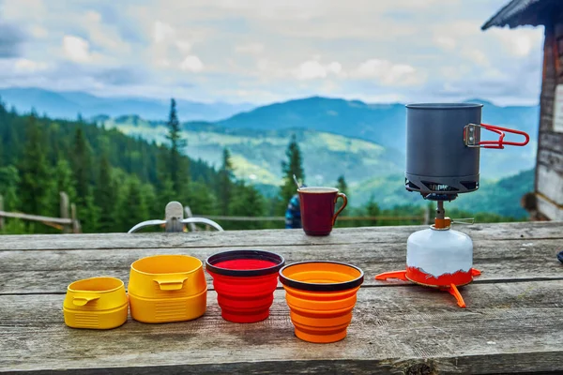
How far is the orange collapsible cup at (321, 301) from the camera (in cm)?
129.3
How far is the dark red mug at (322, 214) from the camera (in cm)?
231.8
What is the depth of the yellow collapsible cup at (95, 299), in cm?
138.6
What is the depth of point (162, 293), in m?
1.419
